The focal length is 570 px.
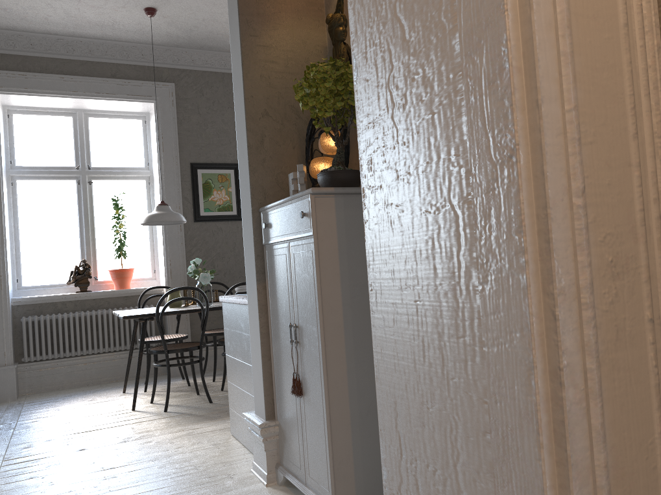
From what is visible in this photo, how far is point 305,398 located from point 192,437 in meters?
1.54

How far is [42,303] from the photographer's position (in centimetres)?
558

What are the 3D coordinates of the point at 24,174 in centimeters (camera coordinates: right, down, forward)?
(-297, -71, 572)

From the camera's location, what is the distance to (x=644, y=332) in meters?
0.64

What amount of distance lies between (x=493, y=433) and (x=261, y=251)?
2151mm

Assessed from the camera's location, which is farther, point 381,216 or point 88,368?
point 88,368

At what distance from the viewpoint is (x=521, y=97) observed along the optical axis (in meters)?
0.62

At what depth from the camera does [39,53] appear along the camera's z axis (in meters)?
5.49

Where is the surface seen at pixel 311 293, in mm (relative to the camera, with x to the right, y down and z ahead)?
(-72, 180, 2232)

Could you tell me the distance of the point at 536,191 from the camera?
2.01ft

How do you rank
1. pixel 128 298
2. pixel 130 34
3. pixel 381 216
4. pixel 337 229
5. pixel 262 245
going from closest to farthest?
pixel 381 216, pixel 337 229, pixel 262 245, pixel 130 34, pixel 128 298

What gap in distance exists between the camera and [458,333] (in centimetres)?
72

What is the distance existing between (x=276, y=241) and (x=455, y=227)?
187cm

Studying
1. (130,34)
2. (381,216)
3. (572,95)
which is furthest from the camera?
(130,34)

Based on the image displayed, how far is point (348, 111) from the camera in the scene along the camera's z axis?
238cm

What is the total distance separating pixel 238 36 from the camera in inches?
110

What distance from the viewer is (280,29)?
2.85m

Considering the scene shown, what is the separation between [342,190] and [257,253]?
714mm

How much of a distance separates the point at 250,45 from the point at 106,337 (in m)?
3.89

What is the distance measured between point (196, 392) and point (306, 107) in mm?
3238

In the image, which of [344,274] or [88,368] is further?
[88,368]

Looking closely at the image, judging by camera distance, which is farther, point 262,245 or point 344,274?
point 262,245

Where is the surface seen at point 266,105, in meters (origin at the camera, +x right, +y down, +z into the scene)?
(-0.31, -0.69, 2.80)
